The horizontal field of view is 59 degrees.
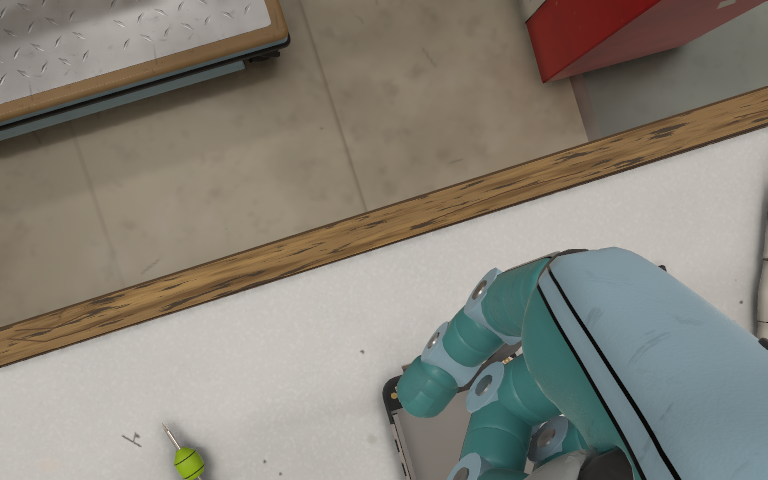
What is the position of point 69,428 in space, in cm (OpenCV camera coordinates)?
(-16.0, 9.6, 34.3)

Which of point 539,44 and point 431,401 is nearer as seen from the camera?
point 431,401

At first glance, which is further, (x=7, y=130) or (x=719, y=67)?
(x=719, y=67)

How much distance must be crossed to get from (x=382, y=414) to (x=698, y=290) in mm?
185

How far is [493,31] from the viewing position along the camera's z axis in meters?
1.118

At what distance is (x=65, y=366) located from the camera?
1.122 feet

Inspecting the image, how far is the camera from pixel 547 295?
0.429 ft

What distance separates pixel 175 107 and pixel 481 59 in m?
0.504

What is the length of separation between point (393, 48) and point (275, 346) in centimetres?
84.3

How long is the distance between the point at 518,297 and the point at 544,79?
102.2 cm

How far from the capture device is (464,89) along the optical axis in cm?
111.5

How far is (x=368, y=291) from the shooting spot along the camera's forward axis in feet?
1.161

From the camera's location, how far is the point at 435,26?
3.642ft

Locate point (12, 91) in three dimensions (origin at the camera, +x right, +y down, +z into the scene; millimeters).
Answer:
(-494, -197, 895)

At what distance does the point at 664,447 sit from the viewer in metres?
0.085

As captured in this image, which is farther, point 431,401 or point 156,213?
point 156,213

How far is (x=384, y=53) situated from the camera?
1104mm

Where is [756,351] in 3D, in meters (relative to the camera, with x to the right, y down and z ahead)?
(0.054, 0.016, 0.098)

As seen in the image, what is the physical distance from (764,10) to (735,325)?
50.03 inches

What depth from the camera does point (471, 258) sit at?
358mm

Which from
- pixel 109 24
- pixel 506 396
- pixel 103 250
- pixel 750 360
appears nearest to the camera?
pixel 750 360

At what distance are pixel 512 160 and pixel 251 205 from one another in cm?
43.6

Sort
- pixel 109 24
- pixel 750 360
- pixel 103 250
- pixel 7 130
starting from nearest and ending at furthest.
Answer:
pixel 750 360 < pixel 109 24 < pixel 7 130 < pixel 103 250
